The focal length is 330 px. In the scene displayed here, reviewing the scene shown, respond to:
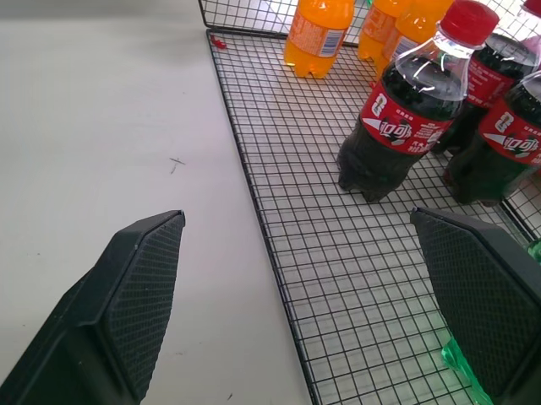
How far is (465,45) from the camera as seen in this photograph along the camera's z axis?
20.1 centimetres

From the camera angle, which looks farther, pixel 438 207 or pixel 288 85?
pixel 288 85

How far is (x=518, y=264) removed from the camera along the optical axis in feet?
0.214

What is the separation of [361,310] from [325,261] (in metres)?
0.043

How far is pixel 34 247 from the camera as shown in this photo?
20.4 cm

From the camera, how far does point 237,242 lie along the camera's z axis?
24.2cm

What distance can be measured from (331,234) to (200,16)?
13.36 inches

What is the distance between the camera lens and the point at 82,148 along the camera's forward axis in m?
0.258

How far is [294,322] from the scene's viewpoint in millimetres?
216

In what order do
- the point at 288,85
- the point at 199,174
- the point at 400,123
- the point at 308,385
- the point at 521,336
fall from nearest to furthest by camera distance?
the point at 521,336 → the point at 308,385 → the point at 400,123 → the point at 199,174 → the point at 288,85

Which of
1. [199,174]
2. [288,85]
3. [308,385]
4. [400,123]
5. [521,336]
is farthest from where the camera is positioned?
[288,85]

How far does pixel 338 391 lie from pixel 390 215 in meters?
0.159

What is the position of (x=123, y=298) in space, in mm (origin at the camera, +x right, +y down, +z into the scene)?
(-27, 18, 62)

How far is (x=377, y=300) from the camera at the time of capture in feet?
0.794

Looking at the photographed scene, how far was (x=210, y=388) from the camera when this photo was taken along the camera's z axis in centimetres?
18.1

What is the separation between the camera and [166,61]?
0.353m

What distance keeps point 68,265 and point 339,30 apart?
329 millimetres

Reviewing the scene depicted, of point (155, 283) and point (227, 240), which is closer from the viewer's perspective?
point (155, 283)

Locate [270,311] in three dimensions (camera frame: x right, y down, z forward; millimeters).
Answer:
(2, 72, 216)

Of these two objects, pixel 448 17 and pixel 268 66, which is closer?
pixel 448 17

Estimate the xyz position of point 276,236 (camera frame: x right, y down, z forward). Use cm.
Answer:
(0.8, 2.7, 25.2)

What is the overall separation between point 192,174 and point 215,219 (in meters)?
0.047

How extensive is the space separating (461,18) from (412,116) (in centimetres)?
6.1
